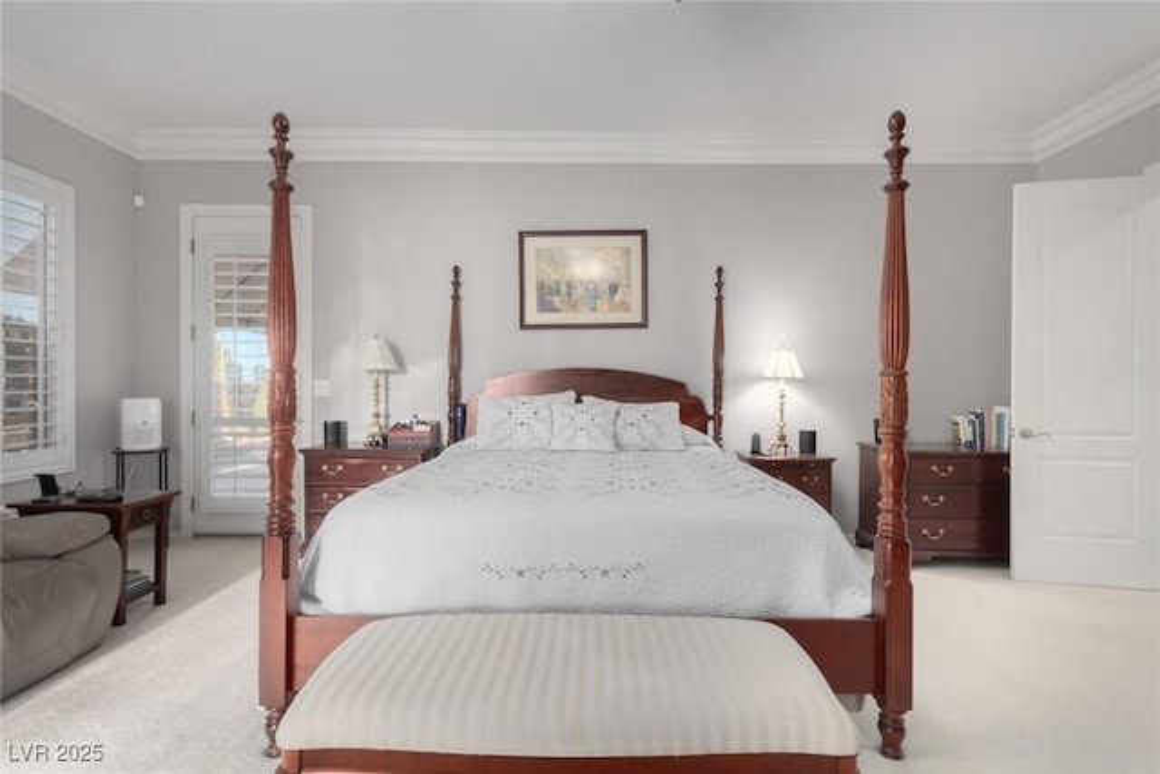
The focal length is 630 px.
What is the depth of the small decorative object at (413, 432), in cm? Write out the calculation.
Endpoints: (384, 433), (441, 433)
Real size ≈ 39.4 cm
Size in the image = 441 − 384 = 57 px
Distance from the camera = focal length × real size ÷ size in the image = 630 × 39.4 ÷ 57 = 435.5 cm
